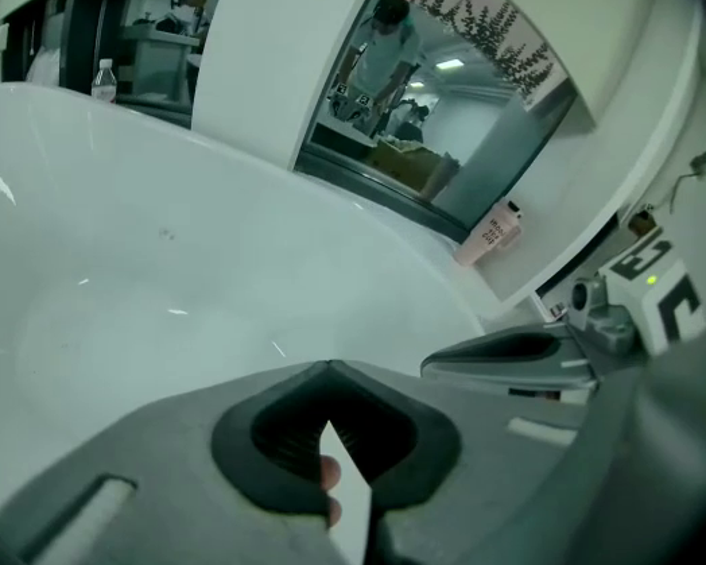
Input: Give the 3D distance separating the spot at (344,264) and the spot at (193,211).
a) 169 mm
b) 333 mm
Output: b)
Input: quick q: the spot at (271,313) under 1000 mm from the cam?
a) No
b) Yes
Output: b)
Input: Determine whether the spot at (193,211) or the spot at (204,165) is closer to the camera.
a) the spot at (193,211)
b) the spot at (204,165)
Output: b)
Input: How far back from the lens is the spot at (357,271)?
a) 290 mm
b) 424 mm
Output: b)
